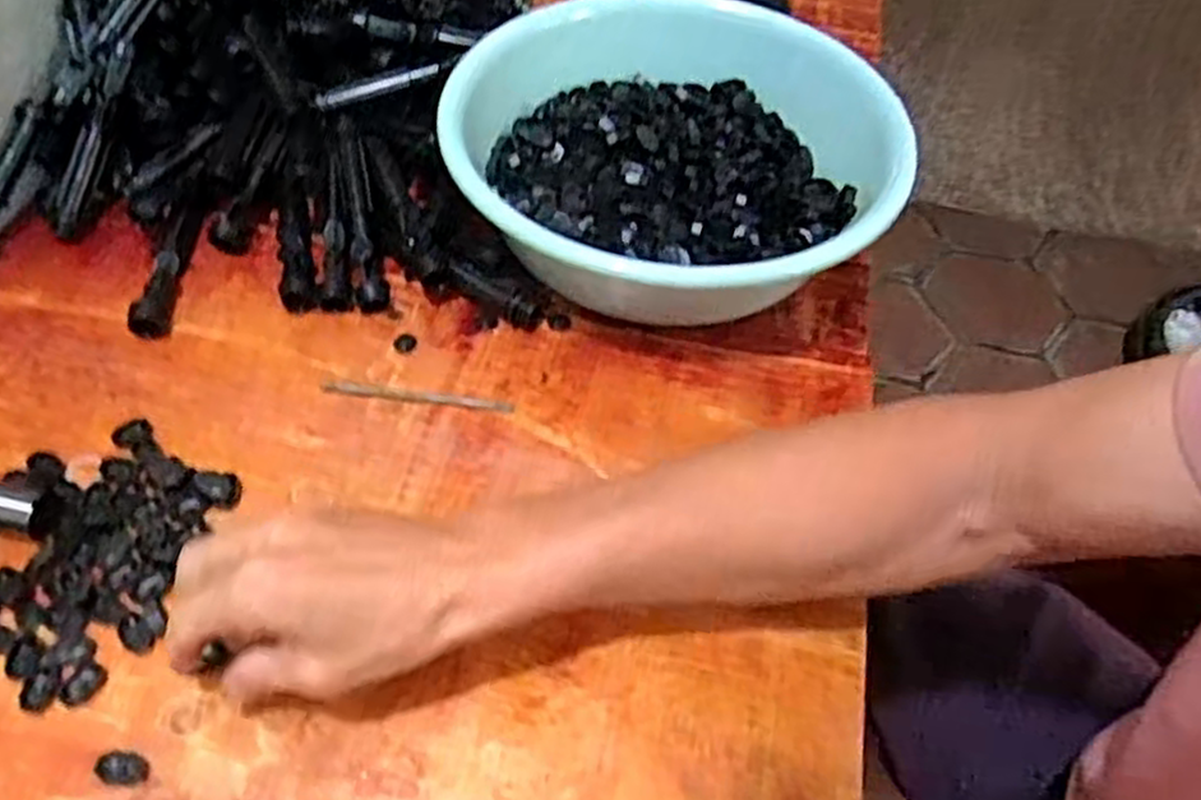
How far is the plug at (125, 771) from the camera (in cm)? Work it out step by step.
Edges: (93, 768), (150, 768)
Actual size ~ 2.6 cm
Size in the image = 150 - 93 = 57 px
Focal length ~ 910 px
Depth = focal length * actual size / size in the image = 910 * 2.6 / 57 = 41.5 cm
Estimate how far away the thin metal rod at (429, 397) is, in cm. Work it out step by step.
Edges: (322, 386), (514, 408)
Actual size ~ 11.9 cm
Size in the image = sqrt((514 - 322)**2 + (408 - 386)**2) = 193 px
Depth = focal length * actual size / size in the image = 910 * 11.9 / 193 = 56.1 cm
